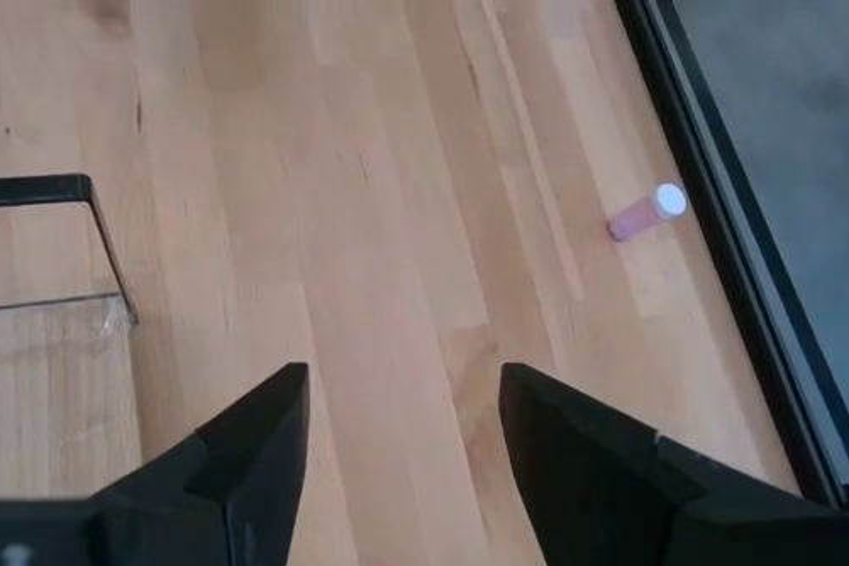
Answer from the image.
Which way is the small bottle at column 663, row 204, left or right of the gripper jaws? I'd say right.
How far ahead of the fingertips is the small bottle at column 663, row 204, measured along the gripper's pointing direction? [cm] Approximately 33.1 cm.
